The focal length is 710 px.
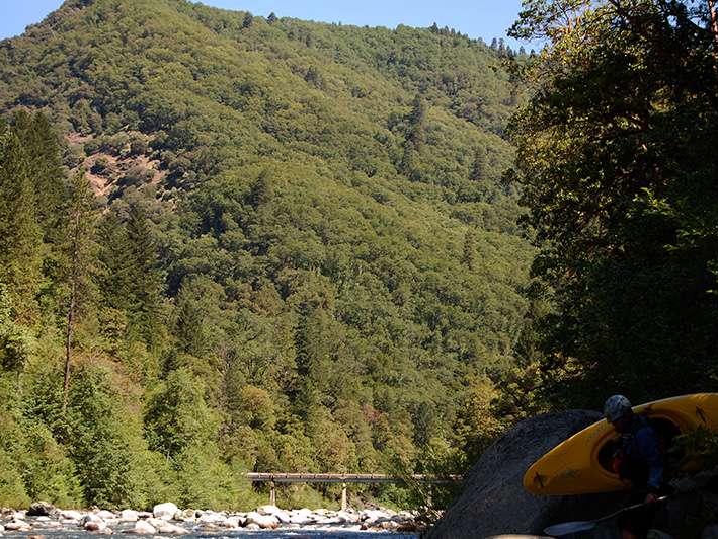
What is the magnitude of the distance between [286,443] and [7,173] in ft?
127

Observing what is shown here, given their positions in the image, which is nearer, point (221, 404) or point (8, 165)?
point (8, 165)

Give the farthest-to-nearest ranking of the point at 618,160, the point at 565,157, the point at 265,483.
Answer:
the point at 265,483
the point at 565,157
the point at 618,160

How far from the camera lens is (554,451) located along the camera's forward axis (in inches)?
364

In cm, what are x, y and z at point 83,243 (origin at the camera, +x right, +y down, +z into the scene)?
(-1418, -133, 3668)

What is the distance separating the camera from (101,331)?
52.7 meters

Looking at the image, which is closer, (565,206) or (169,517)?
(565,206)

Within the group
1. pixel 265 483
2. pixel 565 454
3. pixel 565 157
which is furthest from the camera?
pixel 265 483

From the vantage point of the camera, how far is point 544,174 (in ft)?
55.6

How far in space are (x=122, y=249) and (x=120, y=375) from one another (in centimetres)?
2957

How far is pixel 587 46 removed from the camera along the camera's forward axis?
17.9 metres

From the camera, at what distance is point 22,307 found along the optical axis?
36.9 metres

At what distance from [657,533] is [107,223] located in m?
75.5

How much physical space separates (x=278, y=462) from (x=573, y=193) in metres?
59.7

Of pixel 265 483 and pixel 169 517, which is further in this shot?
pixel 265 483

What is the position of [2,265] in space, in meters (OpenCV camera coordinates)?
(-20.32, -0.20, 40.59)

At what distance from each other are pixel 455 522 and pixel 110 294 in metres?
59.0

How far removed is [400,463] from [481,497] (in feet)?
28.0

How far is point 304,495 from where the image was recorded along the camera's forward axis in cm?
6148

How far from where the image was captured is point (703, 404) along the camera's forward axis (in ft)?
27.5

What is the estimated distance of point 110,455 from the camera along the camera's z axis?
3360cm

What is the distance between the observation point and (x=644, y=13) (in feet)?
47.0

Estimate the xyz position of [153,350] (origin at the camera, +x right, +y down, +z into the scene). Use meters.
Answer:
(-18.88, 7.40, 65.47)
